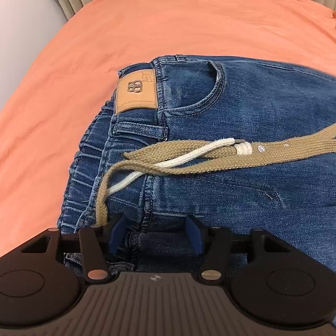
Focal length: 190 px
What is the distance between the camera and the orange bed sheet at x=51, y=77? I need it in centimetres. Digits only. 25.1
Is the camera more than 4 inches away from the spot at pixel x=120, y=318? no
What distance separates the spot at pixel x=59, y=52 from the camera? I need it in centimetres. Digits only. 29.3
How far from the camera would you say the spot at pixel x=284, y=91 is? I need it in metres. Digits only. 0.185
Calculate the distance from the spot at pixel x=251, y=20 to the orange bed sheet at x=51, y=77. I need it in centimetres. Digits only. 40.4
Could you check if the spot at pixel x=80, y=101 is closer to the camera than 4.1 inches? no
